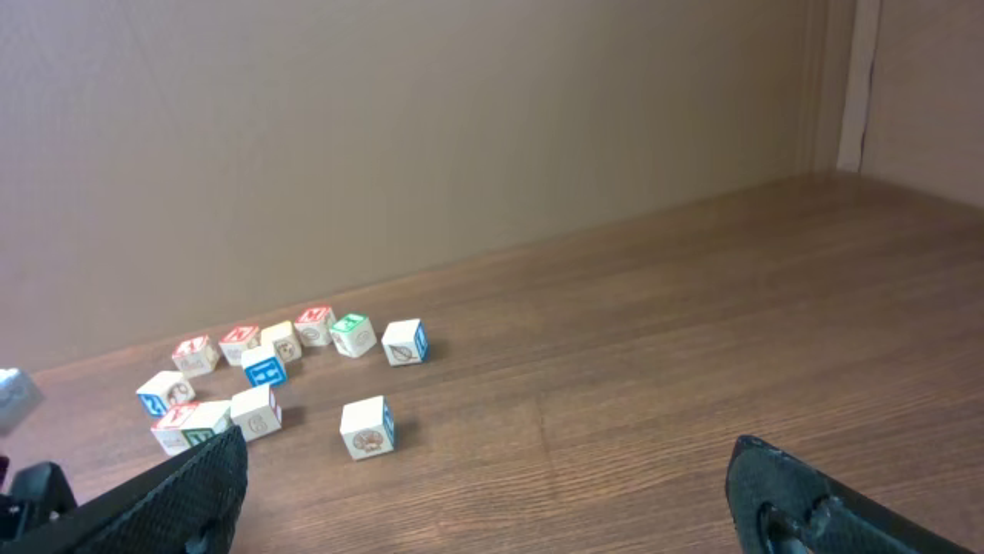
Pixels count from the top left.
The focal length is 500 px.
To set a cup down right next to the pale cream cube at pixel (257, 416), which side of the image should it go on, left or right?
left
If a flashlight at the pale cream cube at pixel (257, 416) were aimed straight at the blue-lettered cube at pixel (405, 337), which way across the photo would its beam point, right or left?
right
